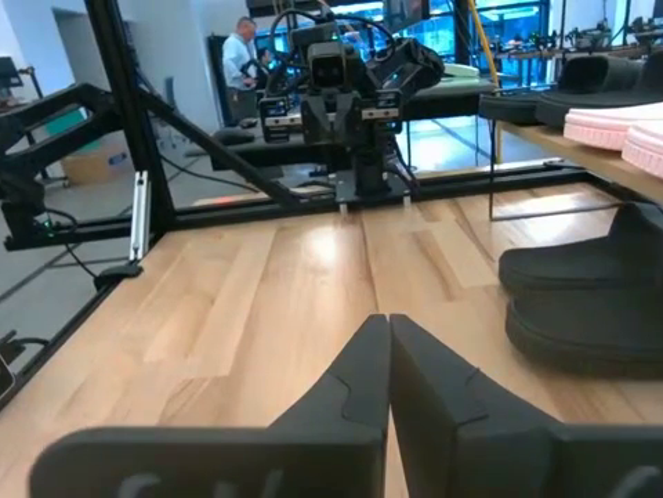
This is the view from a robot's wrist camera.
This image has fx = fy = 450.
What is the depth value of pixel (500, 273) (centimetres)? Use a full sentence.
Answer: The distance between the lens and pixel (500, 273) is 45.2cm.
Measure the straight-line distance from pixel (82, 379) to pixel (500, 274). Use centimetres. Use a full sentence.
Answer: In the real scene, pixel (82, 379) and pixel (500, 274) are separated by 41.3cm, point to point.
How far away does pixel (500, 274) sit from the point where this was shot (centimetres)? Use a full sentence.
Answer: The distance from the camera to pixel (500, 274) is 45.2cm.
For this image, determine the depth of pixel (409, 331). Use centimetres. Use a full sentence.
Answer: Pixel (409, 331) sits 9.4cm from the camera.
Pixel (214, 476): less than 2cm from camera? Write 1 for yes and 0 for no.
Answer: 0
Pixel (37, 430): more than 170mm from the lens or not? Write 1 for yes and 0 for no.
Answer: 1
